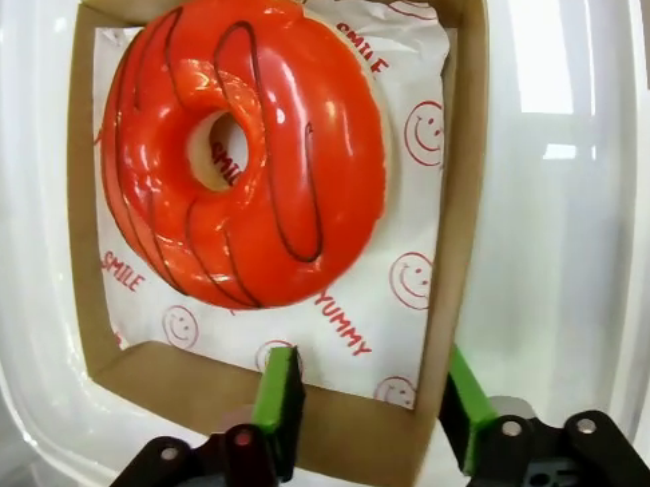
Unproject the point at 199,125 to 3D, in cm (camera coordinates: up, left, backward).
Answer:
(3.3, 3.5, -12.9)

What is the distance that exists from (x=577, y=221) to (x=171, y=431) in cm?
19.0

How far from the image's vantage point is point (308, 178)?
11.3 centimetres

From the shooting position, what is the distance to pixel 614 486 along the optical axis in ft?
0.239

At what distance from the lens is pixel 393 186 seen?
132 mm

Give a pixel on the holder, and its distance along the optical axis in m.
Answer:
(463, 166), 0.113 m

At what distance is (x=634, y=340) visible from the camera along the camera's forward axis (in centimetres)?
10.8

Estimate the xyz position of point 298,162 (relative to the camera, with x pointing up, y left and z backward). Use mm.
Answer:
(19, 6, -112)

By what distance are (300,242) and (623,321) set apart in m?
0.088

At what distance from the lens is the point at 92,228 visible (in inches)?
6.28

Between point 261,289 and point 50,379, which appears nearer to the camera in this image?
point 261,289

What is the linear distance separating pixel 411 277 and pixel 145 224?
7.9 cm

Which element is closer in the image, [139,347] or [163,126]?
[163,126]

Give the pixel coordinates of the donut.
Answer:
(242, 145)

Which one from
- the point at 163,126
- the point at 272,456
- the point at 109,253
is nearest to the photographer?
the point at 272,456

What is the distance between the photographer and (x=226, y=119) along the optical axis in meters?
0.137

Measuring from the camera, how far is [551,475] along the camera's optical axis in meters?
0.089

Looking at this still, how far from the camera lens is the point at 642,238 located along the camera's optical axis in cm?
10.4

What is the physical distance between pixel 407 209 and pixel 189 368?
0.331 ft
